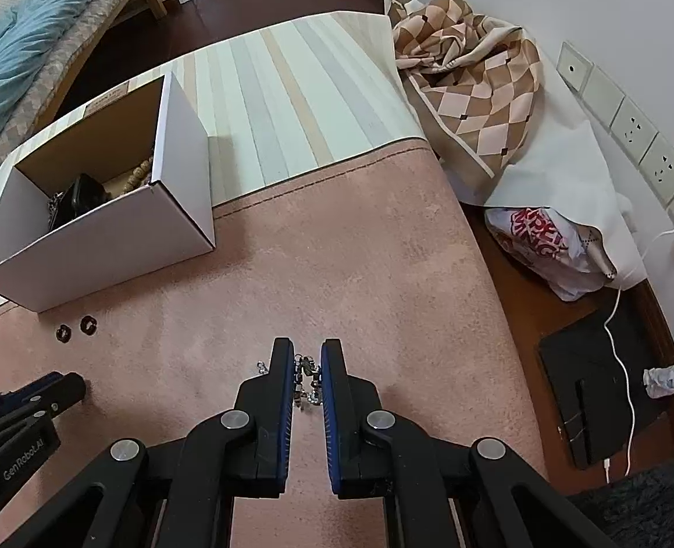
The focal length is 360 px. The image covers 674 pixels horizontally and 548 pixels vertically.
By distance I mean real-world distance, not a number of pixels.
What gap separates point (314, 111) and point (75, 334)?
25.0cm

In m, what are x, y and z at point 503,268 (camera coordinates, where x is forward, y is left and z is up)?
(0.635, -0.319, 0.008)

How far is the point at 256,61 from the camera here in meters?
0.314

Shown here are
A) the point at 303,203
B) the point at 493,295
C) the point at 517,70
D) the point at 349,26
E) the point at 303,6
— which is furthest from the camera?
the point at 303,6

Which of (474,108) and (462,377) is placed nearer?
(462,377)

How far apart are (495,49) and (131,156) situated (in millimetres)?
658

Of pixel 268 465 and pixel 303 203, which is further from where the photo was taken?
pixel 303 203

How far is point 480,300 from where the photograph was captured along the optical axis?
0.595 feet

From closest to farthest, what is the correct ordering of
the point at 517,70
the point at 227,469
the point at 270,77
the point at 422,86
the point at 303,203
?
the point at 227,469
the point at 303,203
the point at 270,77
the point at 517,70
the point at 422,86

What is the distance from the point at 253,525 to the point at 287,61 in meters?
0.372

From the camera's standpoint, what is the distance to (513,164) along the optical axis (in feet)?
1.847

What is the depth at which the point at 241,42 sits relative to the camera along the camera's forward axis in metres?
0.342

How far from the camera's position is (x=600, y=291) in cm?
57.3

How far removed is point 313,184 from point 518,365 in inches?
6.50

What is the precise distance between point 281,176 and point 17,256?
0.188 m

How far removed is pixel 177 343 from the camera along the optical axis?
19.5 cm

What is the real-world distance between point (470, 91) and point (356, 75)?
1.435 feet

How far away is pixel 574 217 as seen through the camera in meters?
0.445

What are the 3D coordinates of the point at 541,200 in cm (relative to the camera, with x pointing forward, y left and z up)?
(48.9, -32.3, 11.0)

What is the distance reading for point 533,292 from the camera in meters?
0.605

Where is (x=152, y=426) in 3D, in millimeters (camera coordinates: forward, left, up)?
(174, 104, -90)

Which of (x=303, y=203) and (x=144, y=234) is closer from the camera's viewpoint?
(x=144, y=234)

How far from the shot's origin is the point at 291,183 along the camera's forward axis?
23.3 cm
